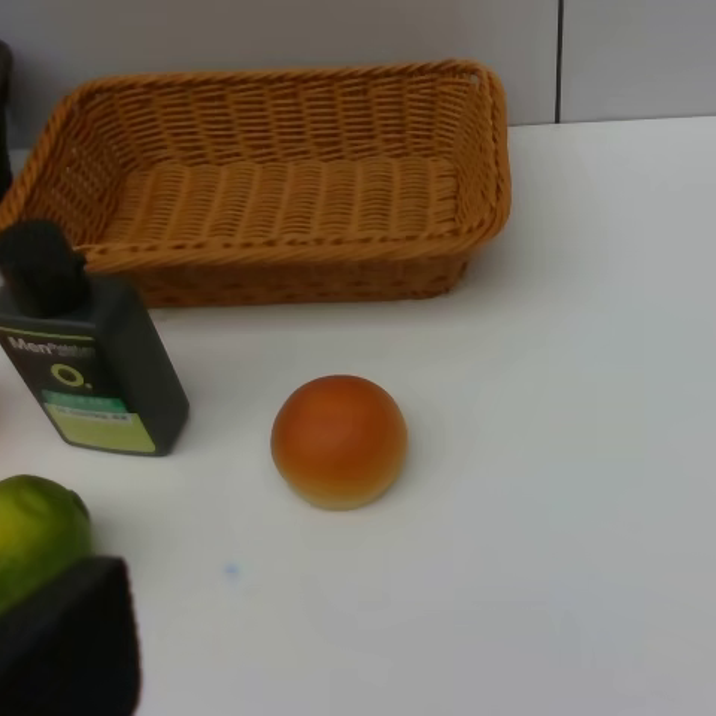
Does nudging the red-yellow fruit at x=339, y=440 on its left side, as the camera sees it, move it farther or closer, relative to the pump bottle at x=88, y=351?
farther
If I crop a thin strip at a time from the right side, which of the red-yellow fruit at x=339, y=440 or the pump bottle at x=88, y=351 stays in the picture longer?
the pump bottle
